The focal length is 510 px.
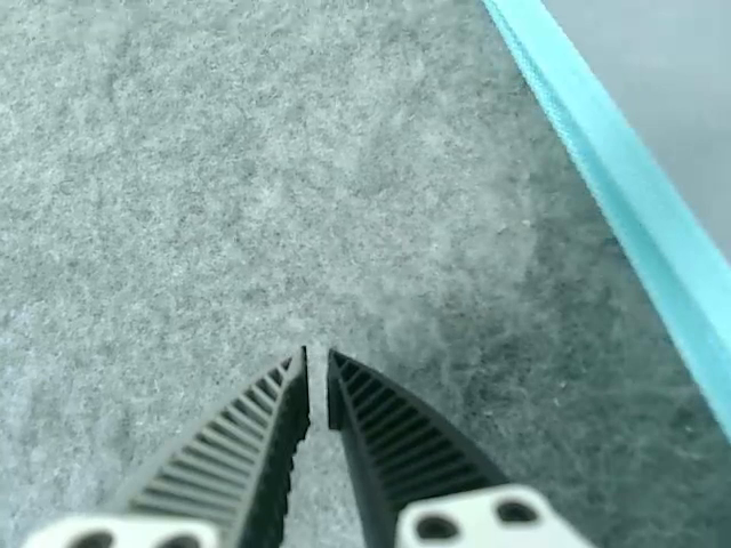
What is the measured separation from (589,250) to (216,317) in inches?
4.77

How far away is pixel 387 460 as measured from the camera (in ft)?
0.296

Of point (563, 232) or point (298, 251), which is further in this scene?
point (298, 251)

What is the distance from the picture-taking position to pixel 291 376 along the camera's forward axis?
0.116 m

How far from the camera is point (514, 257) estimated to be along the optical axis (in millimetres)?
156

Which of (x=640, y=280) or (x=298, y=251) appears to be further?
(x=298, y=251)

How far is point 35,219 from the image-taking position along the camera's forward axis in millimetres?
211

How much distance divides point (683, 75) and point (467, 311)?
9.8 cm

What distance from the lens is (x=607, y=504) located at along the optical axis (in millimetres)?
132

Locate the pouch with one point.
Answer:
[617,194]

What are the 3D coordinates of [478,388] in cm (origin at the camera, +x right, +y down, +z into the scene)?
(3.3, 3.2, 14.8)

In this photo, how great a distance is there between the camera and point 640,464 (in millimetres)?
133

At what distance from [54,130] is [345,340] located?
16.4 cm

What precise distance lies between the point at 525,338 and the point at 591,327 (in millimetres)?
18

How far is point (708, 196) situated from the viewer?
14.6 centimetres

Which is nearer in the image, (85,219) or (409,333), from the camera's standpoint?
(409,333)

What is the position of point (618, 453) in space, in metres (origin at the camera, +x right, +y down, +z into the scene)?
(0.066, 0.046, 0.135)

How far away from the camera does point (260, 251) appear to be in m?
0.179
